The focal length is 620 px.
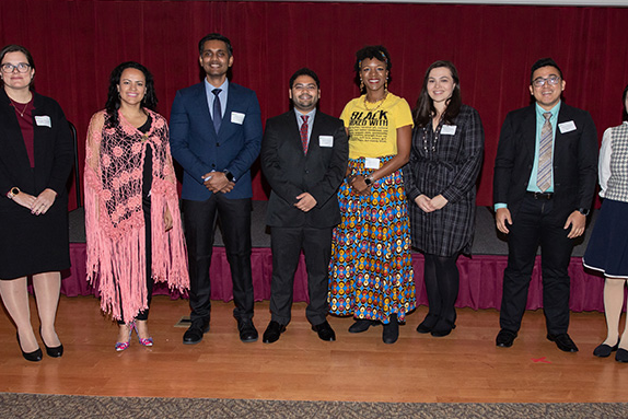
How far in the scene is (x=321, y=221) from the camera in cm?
339

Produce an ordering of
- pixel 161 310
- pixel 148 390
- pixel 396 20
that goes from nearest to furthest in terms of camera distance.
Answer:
pixel 148 390 < pixel 161 310 < pixel 396 20

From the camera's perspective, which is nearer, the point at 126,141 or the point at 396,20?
the point at 126,141

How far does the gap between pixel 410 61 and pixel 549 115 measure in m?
2.32

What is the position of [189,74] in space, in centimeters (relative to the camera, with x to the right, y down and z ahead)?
(-111, -120, 555)

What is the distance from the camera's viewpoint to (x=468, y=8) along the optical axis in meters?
5.30

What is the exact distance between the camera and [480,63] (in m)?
5.41

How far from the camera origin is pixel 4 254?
311 centimetres

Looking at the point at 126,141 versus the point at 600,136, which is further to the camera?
the point at 600,136

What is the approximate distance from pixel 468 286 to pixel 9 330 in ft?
9.51

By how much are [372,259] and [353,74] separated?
8.19 feet

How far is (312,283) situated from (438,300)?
2.49 ft

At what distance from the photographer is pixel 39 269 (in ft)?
10.5

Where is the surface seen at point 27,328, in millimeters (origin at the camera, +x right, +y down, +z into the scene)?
(-1522, 635, 3326)

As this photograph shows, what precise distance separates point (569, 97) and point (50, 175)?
14.2ft

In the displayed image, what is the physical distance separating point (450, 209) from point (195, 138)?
4.74ft

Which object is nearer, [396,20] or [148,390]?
[148,390]

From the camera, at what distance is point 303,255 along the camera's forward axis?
12.5ft

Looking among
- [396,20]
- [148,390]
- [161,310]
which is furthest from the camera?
[396,20]

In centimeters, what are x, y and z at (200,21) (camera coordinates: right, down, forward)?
(-99, -164, 541)

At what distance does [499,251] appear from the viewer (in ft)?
13.5

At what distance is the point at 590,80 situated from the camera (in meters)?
5.39

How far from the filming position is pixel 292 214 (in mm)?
3401
